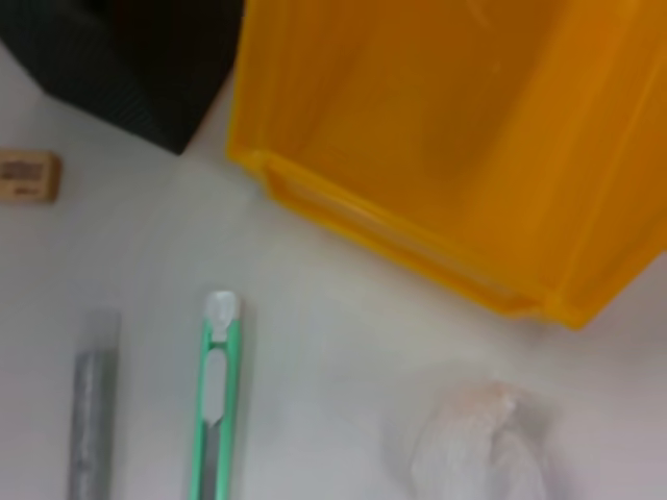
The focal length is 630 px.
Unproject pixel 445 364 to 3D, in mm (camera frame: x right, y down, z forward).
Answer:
(45, 48, 271)

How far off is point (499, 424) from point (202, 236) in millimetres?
149

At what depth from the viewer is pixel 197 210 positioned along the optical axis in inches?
11.16

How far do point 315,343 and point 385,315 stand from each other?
0.033 metres

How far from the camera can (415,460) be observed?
0.259 metres

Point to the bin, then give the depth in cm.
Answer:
(448,135), 29.5 cm

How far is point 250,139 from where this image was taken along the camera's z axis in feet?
0.721

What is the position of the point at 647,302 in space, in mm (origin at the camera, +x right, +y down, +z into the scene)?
(135, 23, 281)

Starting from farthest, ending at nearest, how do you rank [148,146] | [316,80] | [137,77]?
1. [148,146]
2. [316,80]
3. [137,77]

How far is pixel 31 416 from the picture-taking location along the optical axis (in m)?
0.261

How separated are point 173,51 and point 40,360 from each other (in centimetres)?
14.0

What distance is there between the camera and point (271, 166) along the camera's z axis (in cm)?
22.2

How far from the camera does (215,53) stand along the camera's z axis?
269 mm

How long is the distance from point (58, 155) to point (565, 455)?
0.839ft

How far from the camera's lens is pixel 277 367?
269 mm

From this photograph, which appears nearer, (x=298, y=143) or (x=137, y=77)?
(x=137, y=77)

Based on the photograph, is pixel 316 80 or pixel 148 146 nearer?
pixel 316 80

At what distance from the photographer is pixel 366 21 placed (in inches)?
11.57
